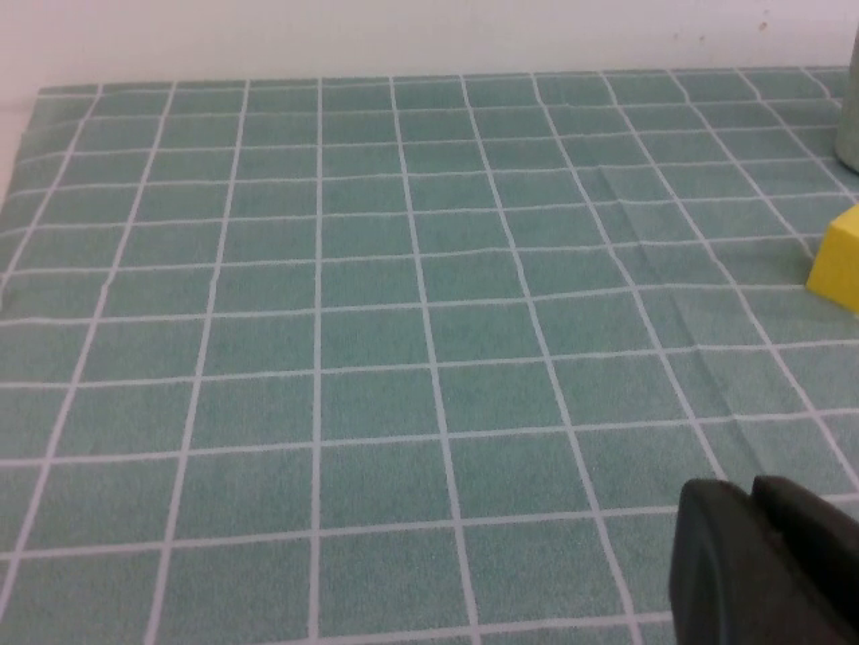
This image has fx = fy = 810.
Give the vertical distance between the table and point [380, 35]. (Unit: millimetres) 29 mm
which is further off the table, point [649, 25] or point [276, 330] point [649, 25]
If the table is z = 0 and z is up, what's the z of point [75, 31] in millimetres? 34 mm
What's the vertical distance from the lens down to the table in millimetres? 229 mm
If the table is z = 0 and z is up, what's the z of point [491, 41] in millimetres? 23 mm
